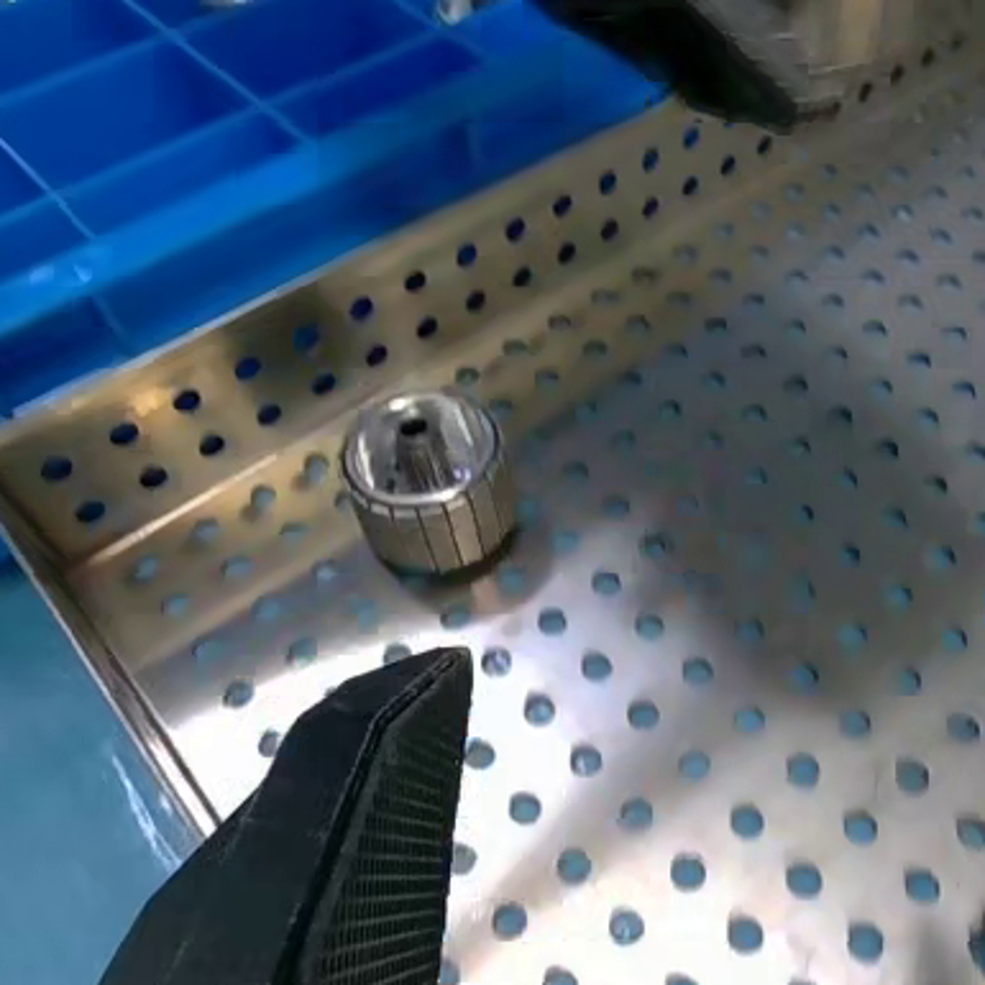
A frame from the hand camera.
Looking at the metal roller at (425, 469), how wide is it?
3.2 centimetres
